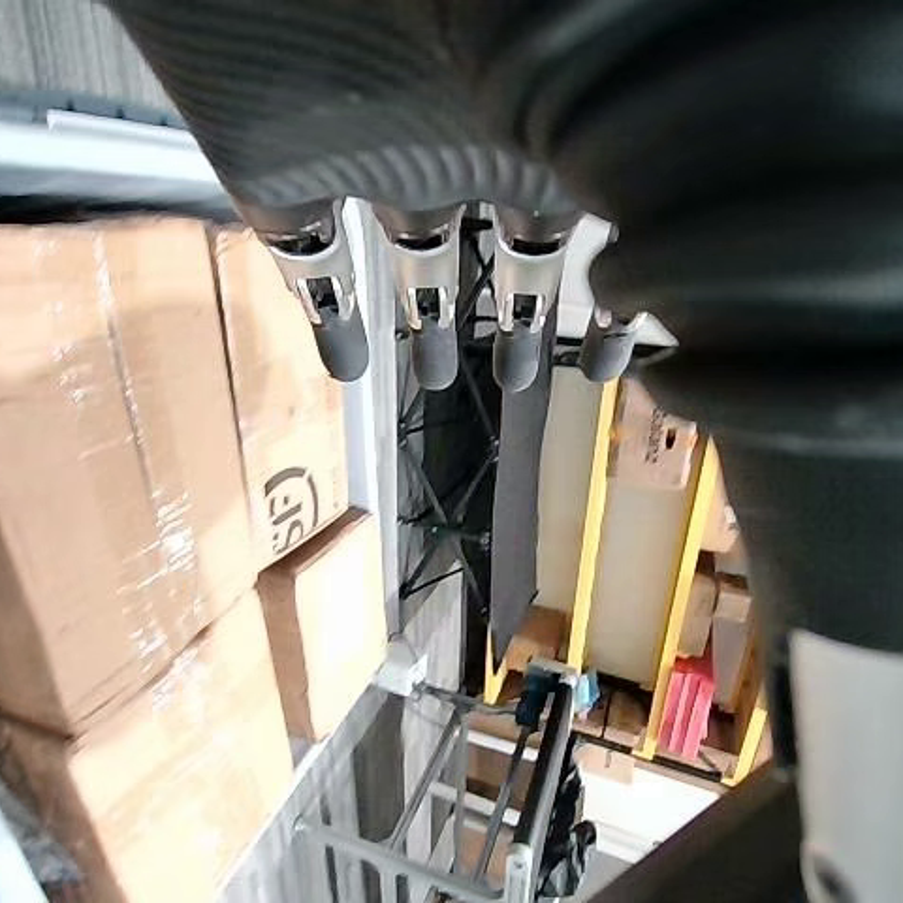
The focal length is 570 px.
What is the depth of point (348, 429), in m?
0.606
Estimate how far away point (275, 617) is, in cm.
53.5
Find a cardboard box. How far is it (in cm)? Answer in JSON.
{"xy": [46, 456], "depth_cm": 27.6}
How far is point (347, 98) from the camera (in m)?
0.066
